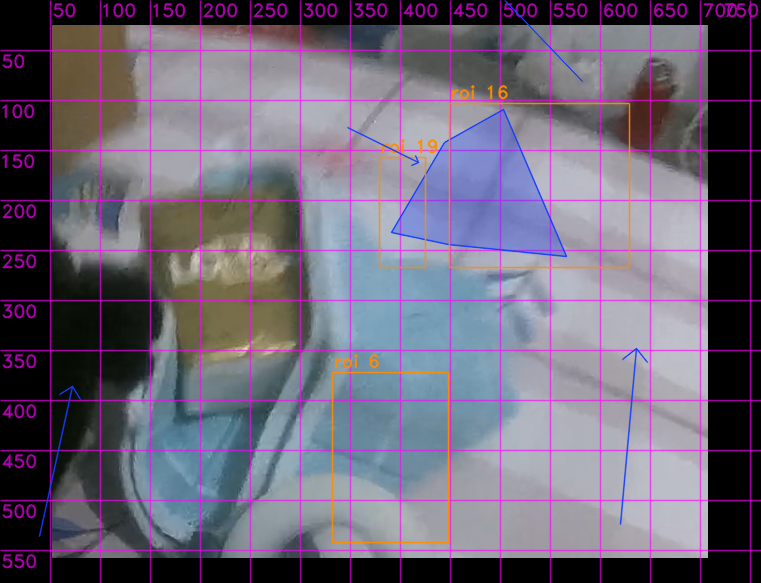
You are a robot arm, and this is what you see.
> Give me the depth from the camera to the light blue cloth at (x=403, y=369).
Looks like 19.6 cm.
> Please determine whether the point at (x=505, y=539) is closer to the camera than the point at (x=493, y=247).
yes
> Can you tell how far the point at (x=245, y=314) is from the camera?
It's roughly 19.6 cm from the lens.
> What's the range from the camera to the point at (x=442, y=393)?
Its depth is about 20.2 cm.
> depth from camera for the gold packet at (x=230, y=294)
The gold packet at (x=230, y=294) sits about 20.0 cm away.
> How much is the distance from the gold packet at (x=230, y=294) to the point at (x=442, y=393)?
It's about 6.9 cm.
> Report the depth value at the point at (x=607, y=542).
Estimated at 20.7 cm.
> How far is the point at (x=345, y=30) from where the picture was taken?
Looks like 144.5 cm.
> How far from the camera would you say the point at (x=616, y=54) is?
140.0 cm from the camera.
